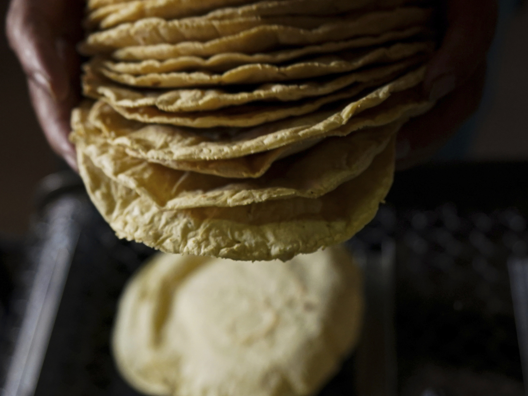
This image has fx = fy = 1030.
Checking the round tortilla at (236, 331) against the stack of tortillas, the farther from the camera turns out to be the round tortilla.
